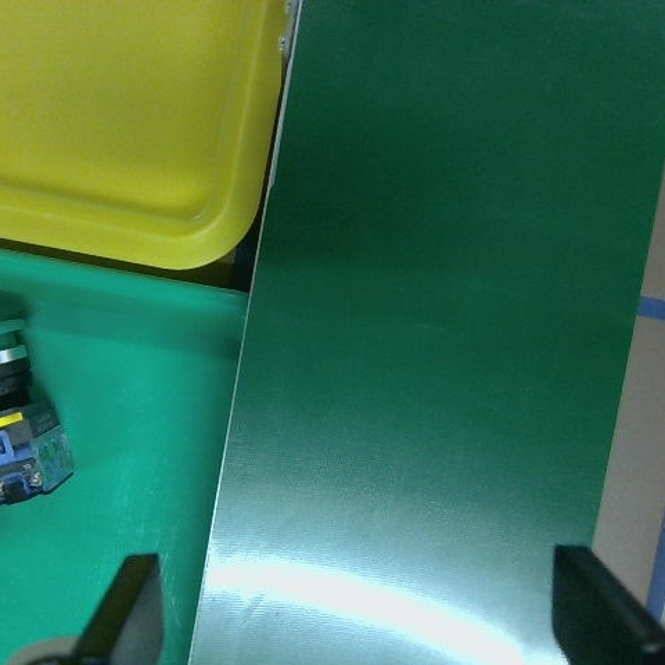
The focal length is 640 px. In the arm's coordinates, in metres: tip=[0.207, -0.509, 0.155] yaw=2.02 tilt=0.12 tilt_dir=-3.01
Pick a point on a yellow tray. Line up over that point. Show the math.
Yellow tray: at (100, 128)
Where the gripper would land: (328, 482)
Error right in the image ~ -0.100 m
Error up in the image ~ 0.157 m
Image right, in the arm's axes = (cos(yaw), sin(yaw)) = (cos(2.02), sin(2.02)) = (-0.434, 0.901)
Image up, in the arm's axes = (-sin(yaw), cos(yaw)) = (-0.901, -0.434)
Move = error right * image right + error up * image up = -0.100 * (-0.434, 0.901) + 0.157 * (-0.901, -0.434) = (-0.098, -0.158) m
Goal = tip + move = (0.207, -0.509) + (-0.098, -0.158) = (0.109, -0.667) m
Length of the move = sqrt((-0.098)**2 + (-0.158)**2) = 0.186 m
Lined up already (within 0.02 m)? 0.186 >= 0.02, so no
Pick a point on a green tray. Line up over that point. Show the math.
Green tray: at (133, 353)
Where the gripper would land: (328, 482)
Error right in the image ~ -0.088 m
Error up in the image ~ 0.050 m
Image right, in the arm's axes = (cos(yaw), sin(yaw)) = (cos(2.02), sin(2.02)) = (-0.434, 0.901)
Image up, in the arm's axes = (-sin(yaw), cos(yaw)) = (-0.901, -0.434)
Move = error right * image right + error up * image up = -0.088 * (-0.434, 0.901) + 0.050 * (-0.901, -0.434) = (-0.007, -0.101) m
Goal = tip + move = (0.207, -0.509) + (-0.007, -0.101) = (0.200, -0.610) m
Length of the move = sqrt((-0.007)**2 + (-0.101)**2) = 0.101 m
Lined up already (within 0.02 m)? 0.101 >= 0.02, so no
